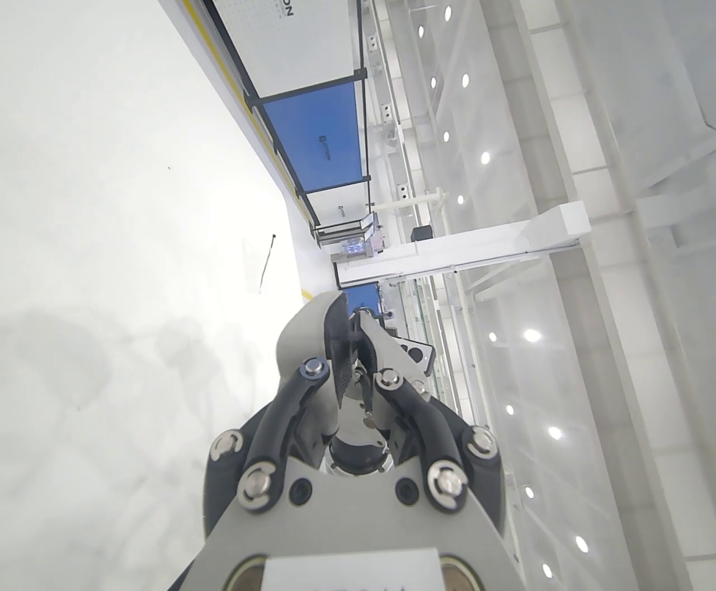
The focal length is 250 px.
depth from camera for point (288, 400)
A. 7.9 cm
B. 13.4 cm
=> A
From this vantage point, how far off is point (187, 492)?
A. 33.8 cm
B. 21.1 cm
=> B
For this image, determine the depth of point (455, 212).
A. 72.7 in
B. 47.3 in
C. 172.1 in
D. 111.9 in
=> C
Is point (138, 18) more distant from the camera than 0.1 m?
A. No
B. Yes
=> B
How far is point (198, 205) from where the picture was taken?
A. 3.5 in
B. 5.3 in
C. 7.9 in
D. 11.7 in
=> D
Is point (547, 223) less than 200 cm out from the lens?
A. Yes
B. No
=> B
